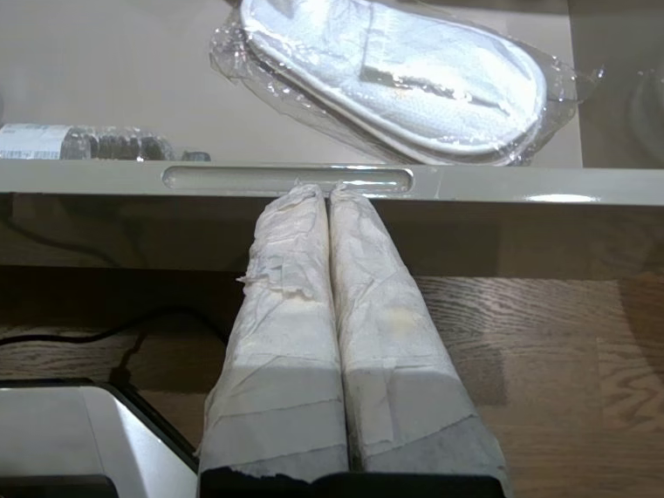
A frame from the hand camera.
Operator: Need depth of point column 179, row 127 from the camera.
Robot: 48.8 centimeters.
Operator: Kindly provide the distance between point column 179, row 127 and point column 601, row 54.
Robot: 34.9 centimeters.
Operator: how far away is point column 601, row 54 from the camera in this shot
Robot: 45.9 centimeters.
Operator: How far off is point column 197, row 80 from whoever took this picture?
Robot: 49.8 centimeters.
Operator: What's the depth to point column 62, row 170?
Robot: 25.6 centimeters.
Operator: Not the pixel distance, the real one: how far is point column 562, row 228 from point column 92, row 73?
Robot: 41.8 centimeters.
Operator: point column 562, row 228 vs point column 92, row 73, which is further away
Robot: Point column 92, row 73.
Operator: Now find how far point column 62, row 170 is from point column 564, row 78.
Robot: 40.2 centimeters.
